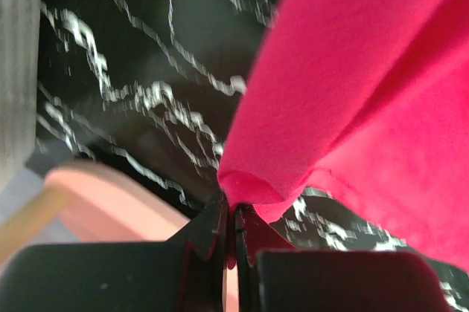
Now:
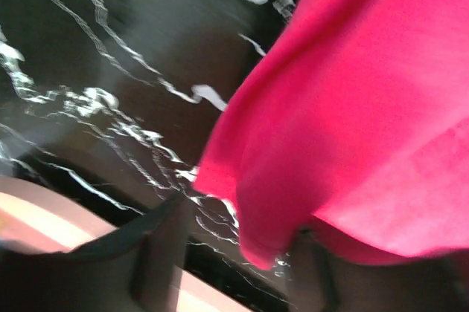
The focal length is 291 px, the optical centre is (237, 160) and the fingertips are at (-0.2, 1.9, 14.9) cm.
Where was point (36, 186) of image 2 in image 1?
[100, 166]
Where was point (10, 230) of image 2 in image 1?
[71, 208]
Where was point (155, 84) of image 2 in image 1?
[203, 79]
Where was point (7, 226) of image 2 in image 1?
[69, 204]
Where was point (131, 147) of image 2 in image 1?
[181, 133]
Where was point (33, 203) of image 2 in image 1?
[98, 178]
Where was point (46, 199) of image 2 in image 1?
[109, 175]
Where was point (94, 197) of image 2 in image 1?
[144, 178]
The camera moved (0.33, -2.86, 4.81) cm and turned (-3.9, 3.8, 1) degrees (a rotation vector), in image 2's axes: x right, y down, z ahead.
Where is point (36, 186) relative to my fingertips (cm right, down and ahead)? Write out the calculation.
Match in image 1: (100, 166)
Lens distortion: small
Corrected for the turn = (100, 166) rotated by (3.9, -3.8, -1) degrees = (75, 149)
Disparity in x = 75 - 36 = 39 px
Pixels from centre = 75 - 237 = -162 px
Depth = (focal length * move right - pixels from centre * move ahead) / disparity = (291 * 0.33 - (-162) * 4.81) / 39 = (96.03 - (-779.22)) / 39 = 875.25 / 39 = 22.4 cm
Right of the camera ~ -15.7 cm
Down from the camera ~ 2.0 cm
Offset = (right, down, depth) - fingertips = (-15.7, 2.0, 22.4) - (-0.2, 1.9, 14.9) = (-15.5, 0.1, 7.5) cm
Between the fingers? no
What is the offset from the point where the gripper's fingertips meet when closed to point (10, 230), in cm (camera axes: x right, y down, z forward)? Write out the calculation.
Match in image 1: (71, 208)
Lens distortion: small
Corrected for the turn = (71, 208) rotated by (3.9, -3.8, -1) degrees = (47, 193)
Disparity in x = 47 - 10 = 37 px
Pixels from centre = 47 - 237 = -190 px
Depth = (focal length * move right - pixels from centre * move ahead) / disparity = (291 * 0.33 - (-190) * 4.81) / 37 = (96.03 - (-913.9)) / 37 = 1009.93 / 37 = 27.3 cm
Right of the camera ~ -21.5 cm
Down from the camera ~ 6.7 cm
Offset = (right, down, depth) - fingertips = (-21.5, 6.7, 27.3) - (-0.2, 1.9, 14.9) = (-21.3, 4.8, 12.4) cm
Between the fingers? no
